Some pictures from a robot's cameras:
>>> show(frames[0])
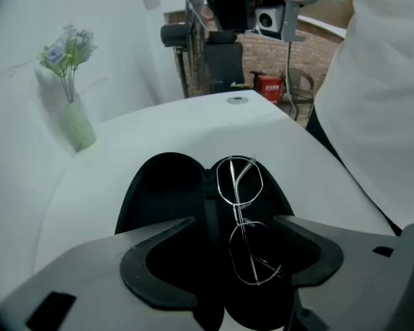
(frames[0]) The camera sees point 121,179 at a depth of 20.8 cm.
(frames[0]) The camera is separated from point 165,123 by 30.8 cm.
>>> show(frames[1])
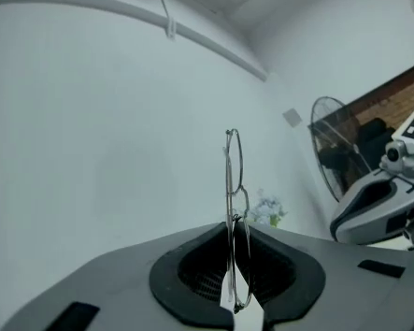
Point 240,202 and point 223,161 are 17.6 cm apart.
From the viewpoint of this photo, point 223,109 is 71.8 cm away.
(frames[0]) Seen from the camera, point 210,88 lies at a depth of 135.3 cm.
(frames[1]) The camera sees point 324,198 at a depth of 115.0 cm.
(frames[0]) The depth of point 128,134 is 30.2 cm.
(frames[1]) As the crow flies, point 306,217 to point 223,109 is 93.9 cm.
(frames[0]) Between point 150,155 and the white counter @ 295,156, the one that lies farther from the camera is point 150,155.
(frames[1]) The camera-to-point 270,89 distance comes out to 144.0 cm.
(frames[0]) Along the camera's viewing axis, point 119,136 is 30.9 cm out.
